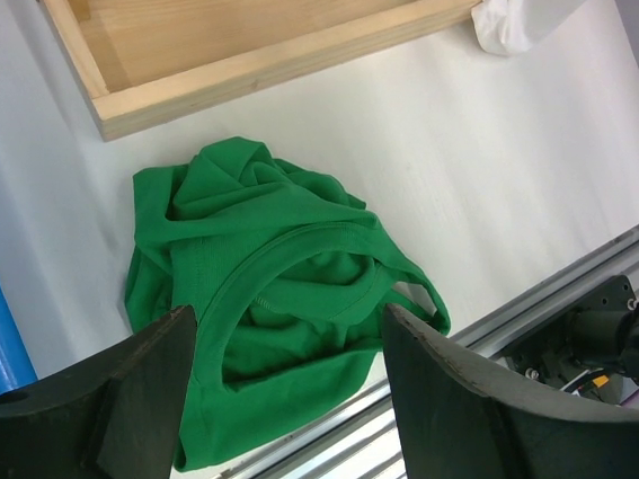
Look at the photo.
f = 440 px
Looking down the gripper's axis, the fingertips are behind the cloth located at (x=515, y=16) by 38.5 cm.
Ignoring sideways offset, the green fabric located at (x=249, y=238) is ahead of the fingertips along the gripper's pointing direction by 12.7 cm.
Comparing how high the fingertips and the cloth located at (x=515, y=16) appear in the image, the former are lower.
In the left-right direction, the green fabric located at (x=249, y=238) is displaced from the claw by 2.6 cm left.
